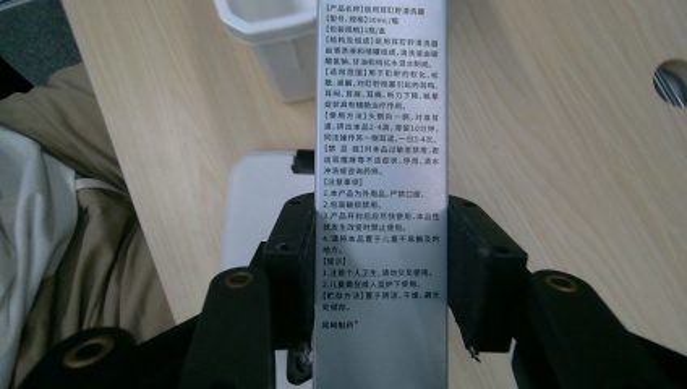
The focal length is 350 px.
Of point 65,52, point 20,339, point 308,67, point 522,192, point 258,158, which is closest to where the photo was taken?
point 308,67

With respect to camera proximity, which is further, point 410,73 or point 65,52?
point 65,52

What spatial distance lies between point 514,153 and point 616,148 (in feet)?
0.32

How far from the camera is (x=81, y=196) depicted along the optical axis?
38.9 cm

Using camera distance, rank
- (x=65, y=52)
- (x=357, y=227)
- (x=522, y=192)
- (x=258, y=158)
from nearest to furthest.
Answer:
1. (x=357, y=227)
2. (x=258, y=158)
3. (x=522, y=192)
4. (x=65, y=52)

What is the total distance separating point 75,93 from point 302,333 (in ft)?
1.58

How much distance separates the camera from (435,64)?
0.08 m

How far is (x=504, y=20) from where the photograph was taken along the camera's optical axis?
0.35 m

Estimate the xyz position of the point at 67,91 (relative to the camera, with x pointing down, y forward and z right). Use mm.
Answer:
(-121, 412, -325)

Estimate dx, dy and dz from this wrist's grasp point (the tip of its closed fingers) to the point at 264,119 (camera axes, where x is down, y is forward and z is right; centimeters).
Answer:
(-7.7, 21.9, -8.2)

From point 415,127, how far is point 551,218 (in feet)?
0.97

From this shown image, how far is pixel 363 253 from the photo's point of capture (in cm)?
7.8

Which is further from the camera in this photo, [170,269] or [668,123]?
[668,123]

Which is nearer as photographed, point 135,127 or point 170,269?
point 170,269

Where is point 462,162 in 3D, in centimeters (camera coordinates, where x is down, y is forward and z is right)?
(-2.9, 32.6, 11.1)

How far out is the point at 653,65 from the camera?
1.119ft

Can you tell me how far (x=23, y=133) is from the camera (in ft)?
1.33

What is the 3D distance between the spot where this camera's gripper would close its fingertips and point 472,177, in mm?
239

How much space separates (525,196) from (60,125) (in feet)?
1.67

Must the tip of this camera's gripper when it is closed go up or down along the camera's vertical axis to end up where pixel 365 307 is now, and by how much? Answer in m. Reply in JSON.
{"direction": "down", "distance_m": 0.018}

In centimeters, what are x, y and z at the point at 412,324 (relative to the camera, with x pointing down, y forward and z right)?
(2.9, 7.8, 1.5)

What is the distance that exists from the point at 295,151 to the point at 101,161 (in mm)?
262

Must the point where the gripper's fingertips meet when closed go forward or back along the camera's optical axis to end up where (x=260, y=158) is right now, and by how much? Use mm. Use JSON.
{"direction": "forward", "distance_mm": 184}

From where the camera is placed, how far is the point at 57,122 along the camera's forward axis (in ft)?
1.33

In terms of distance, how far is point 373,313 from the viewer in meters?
0.08

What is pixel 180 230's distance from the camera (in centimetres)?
31.4

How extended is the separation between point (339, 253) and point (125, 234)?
0.42 metres
